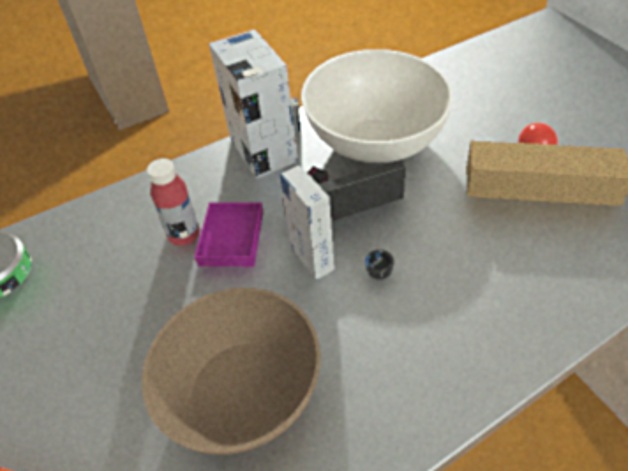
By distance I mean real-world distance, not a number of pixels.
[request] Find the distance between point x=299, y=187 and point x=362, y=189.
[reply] 14 centimetres
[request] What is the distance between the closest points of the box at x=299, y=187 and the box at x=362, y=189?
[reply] 3 centimetres
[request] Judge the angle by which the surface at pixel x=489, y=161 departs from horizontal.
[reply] 2°
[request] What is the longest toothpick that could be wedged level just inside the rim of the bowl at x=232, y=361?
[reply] 17 centimetres
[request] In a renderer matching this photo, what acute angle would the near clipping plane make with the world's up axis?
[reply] 51°
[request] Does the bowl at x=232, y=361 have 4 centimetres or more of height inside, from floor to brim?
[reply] yes
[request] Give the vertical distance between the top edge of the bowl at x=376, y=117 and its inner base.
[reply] 9 centimetres
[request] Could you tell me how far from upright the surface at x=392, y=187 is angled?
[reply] 0°
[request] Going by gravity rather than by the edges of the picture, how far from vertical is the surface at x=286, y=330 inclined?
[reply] 29°
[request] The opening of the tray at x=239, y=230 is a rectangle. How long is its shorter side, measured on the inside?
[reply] 7 centimetres
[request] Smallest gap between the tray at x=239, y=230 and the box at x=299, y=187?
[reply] 4 centimetres
